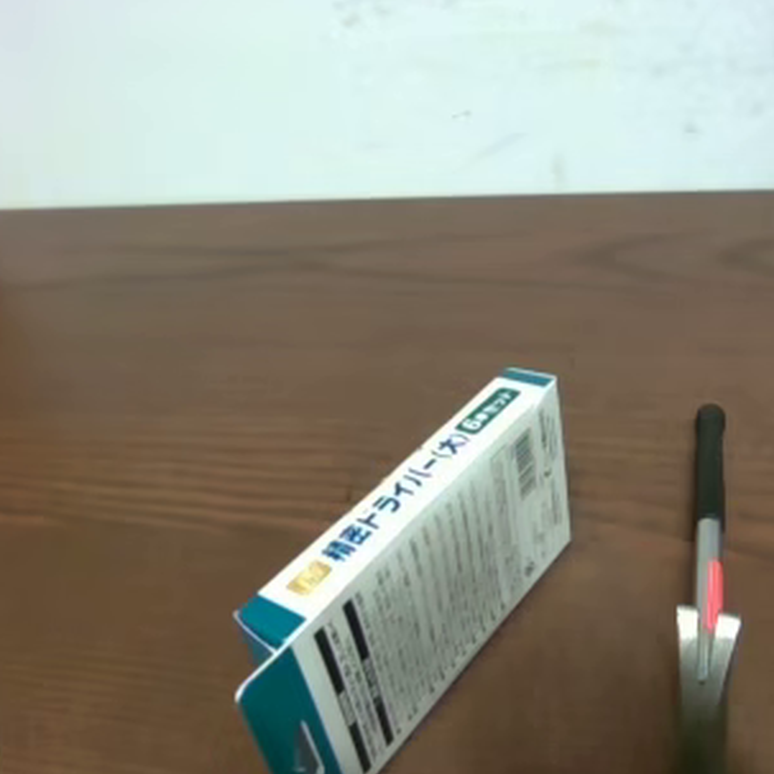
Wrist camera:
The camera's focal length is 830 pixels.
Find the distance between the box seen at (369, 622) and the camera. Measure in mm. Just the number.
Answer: 230
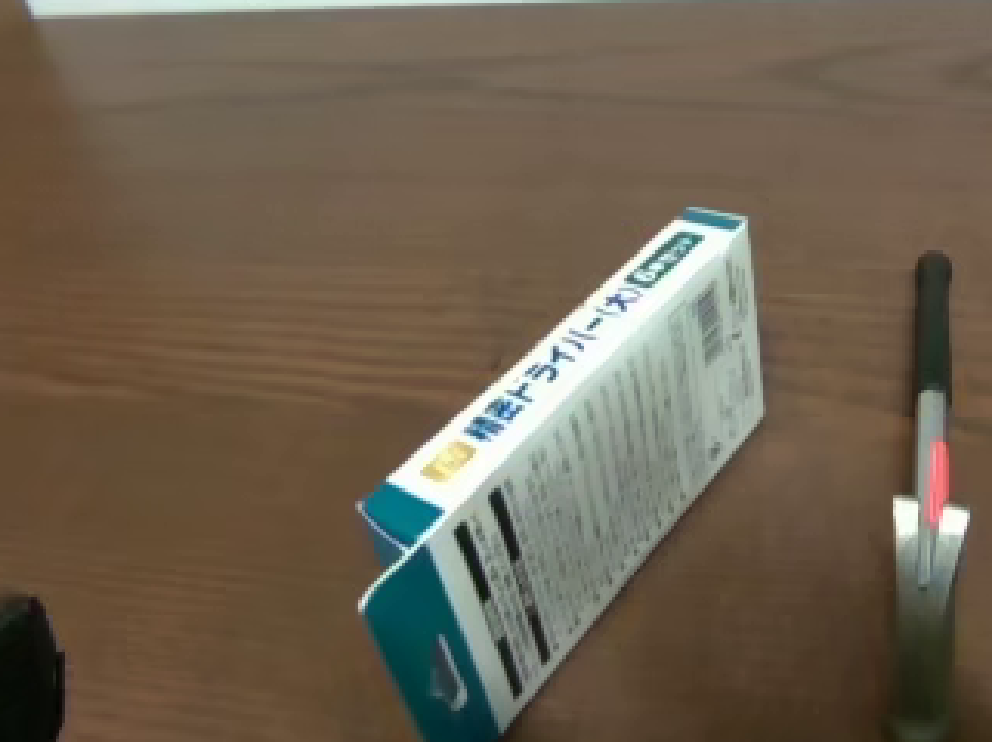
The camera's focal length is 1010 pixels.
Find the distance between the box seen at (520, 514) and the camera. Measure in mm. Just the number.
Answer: 230
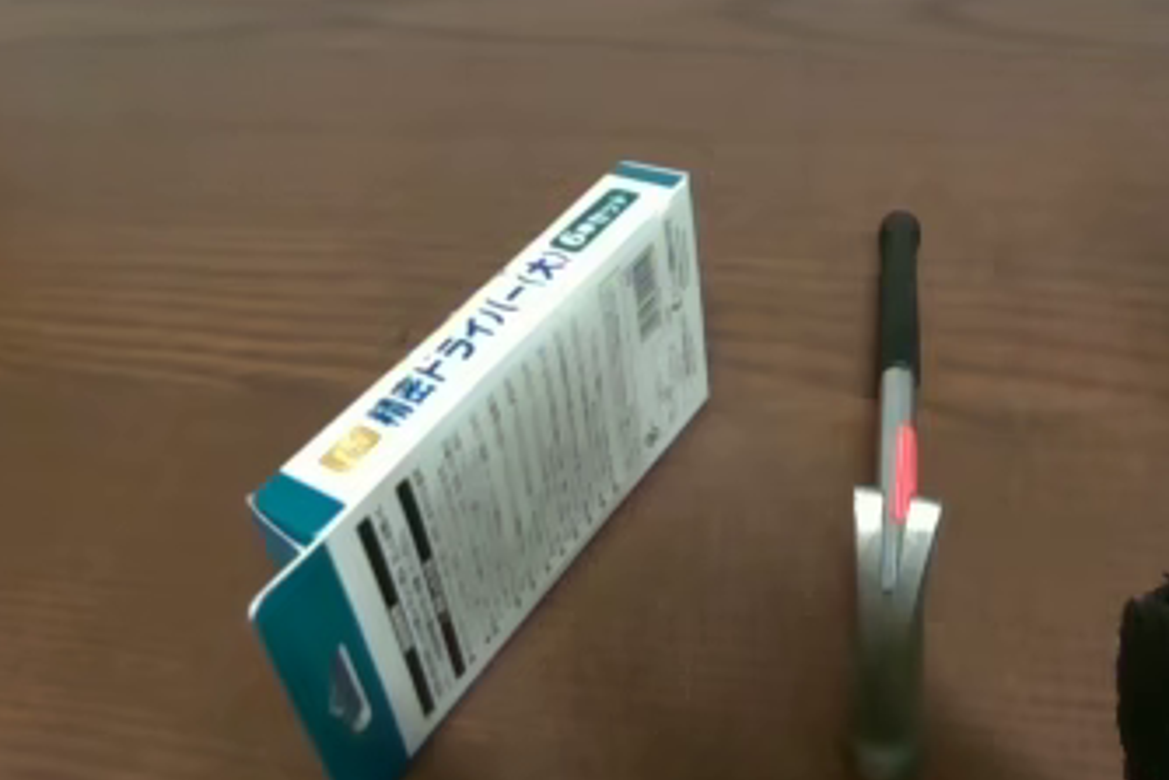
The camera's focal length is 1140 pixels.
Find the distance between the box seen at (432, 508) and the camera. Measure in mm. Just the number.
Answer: 230
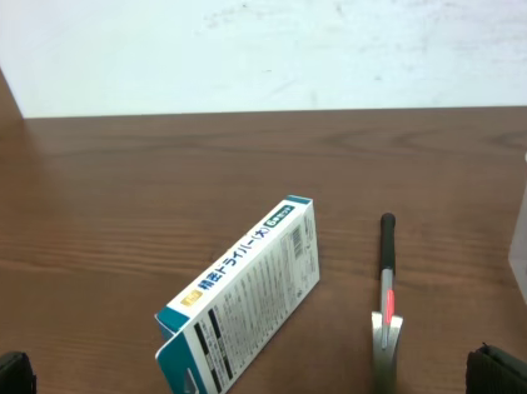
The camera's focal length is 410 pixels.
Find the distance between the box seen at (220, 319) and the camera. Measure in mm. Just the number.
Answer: 230
